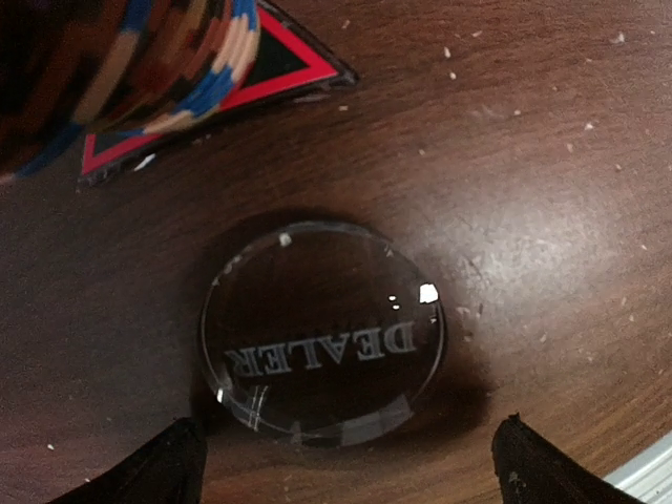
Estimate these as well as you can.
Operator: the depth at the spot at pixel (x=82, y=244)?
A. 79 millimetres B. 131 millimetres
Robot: A
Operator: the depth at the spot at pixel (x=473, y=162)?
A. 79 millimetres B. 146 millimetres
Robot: A
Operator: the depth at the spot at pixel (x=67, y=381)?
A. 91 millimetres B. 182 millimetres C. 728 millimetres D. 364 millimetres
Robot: A
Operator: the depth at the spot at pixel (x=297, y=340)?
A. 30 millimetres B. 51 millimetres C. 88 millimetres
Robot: C
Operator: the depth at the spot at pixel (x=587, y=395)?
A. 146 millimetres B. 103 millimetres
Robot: B
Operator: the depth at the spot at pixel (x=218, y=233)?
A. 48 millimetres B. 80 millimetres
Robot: B
